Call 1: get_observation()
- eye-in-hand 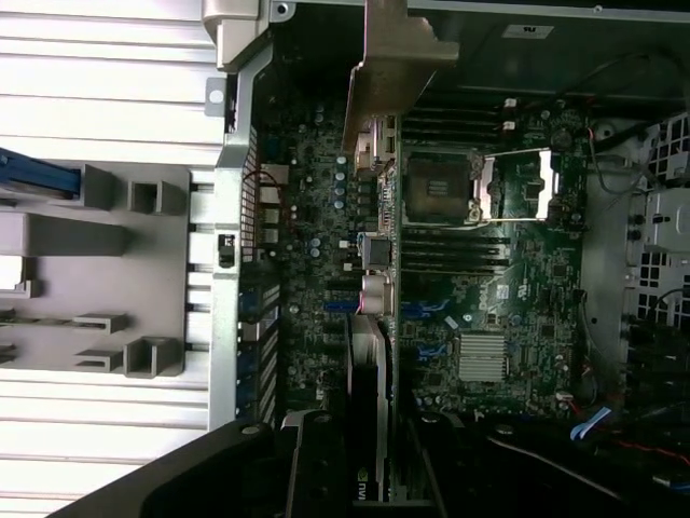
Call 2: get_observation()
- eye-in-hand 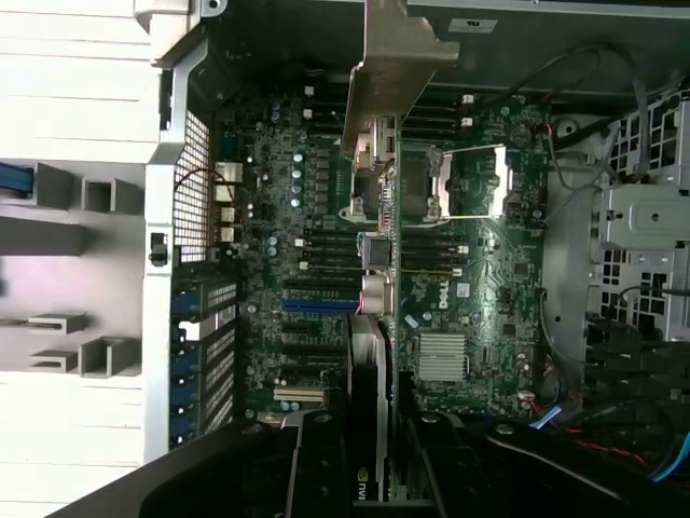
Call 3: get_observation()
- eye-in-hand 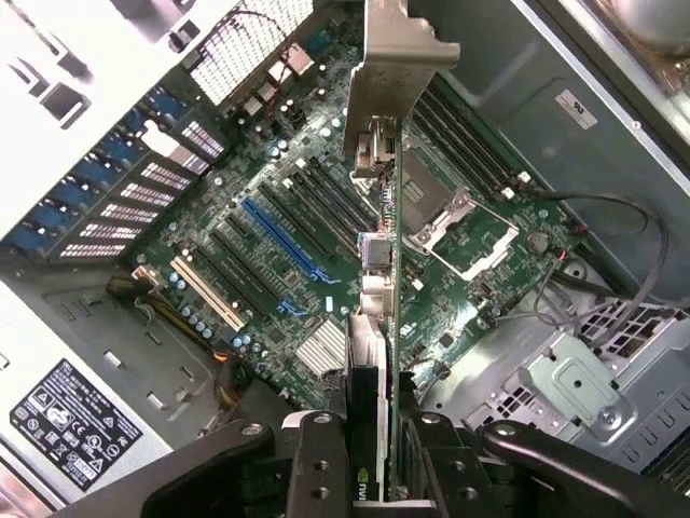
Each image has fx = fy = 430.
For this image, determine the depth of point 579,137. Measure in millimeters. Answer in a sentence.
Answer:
Its depth is about 302 millimetres.
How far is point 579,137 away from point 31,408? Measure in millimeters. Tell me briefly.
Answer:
Close to 397 millimetres.
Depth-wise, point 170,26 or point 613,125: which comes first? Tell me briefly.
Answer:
Should be point 613,125.
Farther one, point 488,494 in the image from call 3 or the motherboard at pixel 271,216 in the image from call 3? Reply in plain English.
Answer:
Looks like the motherboard at pixel 271,216 in the image from call 3.
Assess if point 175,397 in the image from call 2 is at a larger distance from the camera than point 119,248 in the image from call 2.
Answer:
no
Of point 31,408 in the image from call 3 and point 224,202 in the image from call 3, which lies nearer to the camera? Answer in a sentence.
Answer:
I'd say point 31,408 in the image from call 3.
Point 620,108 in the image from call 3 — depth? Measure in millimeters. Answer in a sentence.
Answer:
It's about 243 millimetres away.
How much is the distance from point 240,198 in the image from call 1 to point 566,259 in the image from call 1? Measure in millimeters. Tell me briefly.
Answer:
Just about 316 millimetres.
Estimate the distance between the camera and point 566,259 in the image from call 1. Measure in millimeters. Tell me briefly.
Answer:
Looks like 404 millimetres.
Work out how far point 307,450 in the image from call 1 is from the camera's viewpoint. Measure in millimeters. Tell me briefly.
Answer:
93 millimetres from the camera.
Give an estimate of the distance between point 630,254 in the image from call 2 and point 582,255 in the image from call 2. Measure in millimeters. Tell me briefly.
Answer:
About 47 millimetres.
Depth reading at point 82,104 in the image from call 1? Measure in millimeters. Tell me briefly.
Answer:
Estimated at 418 millimetres.
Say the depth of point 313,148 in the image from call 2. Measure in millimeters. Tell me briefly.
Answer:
393 millimetres from the camera.
